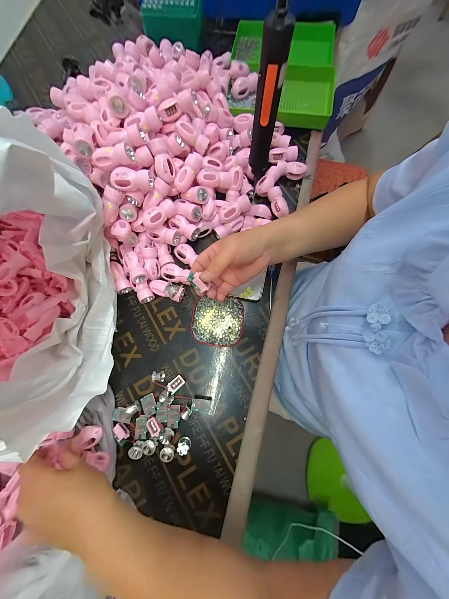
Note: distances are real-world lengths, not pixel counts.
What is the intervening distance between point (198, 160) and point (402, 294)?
1.252 feet

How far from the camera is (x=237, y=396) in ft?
1.229

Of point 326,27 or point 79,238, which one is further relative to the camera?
point 326,27

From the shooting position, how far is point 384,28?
630mm

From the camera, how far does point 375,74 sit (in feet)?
2.435

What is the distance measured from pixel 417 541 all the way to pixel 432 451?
59 millimetres

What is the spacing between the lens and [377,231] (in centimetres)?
22.4

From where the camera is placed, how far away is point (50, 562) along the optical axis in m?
0.268

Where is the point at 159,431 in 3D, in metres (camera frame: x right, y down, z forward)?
(-0.112, 0.227, 0.349)

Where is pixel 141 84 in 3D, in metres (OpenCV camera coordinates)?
(-0.153, -0.397, 0.374)

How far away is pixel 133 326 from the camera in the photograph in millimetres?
408

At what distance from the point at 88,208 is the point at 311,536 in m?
1.158

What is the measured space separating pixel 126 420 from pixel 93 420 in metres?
0.066

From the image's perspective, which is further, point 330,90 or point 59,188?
point 330,90

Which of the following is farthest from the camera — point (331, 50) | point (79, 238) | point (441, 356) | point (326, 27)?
point (331, 50)

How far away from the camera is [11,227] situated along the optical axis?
1.253 ft

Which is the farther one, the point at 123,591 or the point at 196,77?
the point at 196,77

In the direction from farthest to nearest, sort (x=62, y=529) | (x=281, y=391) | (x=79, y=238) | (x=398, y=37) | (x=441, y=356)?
(x=398, y=37) → (x=281, y=391) → (x=79, y=238) → (x=62, y=529) → (x=441, y=356)

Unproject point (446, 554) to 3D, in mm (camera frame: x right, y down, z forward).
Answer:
(139, 160, 127)

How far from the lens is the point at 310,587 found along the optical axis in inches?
8.04

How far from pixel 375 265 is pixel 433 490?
7.28 inches

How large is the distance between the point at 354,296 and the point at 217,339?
0.244m

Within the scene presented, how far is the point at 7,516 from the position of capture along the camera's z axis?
0.329 m
